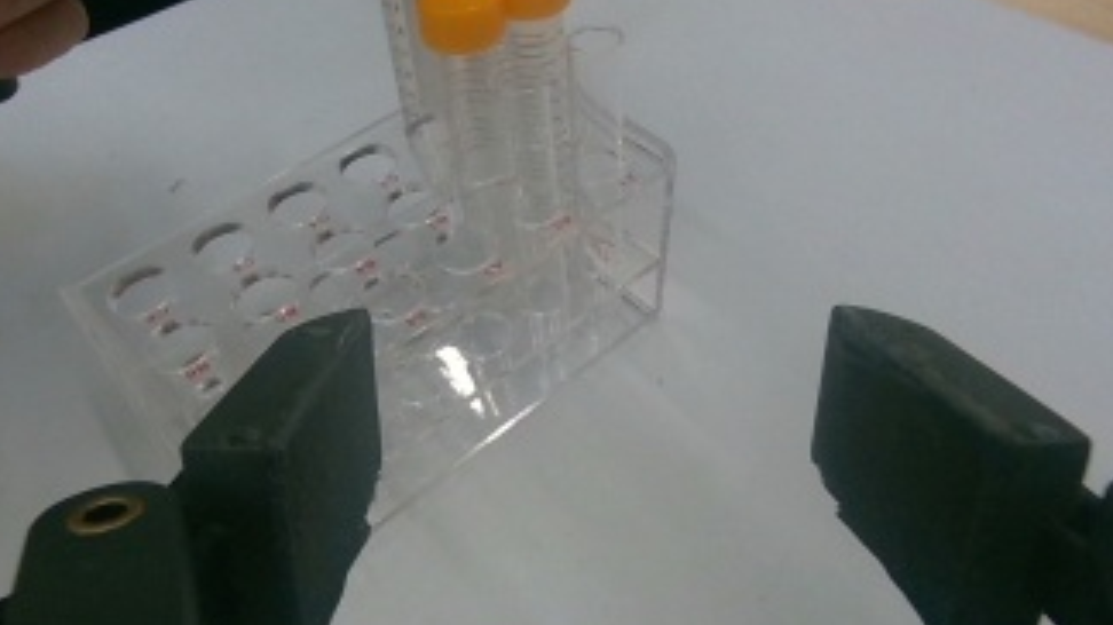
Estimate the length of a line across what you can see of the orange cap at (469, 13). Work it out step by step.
Physical span ≈ 1.9 cm
Opposite edges: (420, 13), (503, 13)
Span in pixels = 503 - 420 = 83 px
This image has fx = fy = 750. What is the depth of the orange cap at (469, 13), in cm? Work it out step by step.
Depth = focal length × physical span / span in pixels = 750 × 1.9 / 83 = 17.2 cm
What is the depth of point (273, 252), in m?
0.205
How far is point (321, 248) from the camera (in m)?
0.205
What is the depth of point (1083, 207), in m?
0.287
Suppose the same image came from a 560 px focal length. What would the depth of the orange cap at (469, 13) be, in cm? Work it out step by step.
Depth = focal length × physical span / span in pixels = 560 × 1.9 / 83 = 12.8 cm
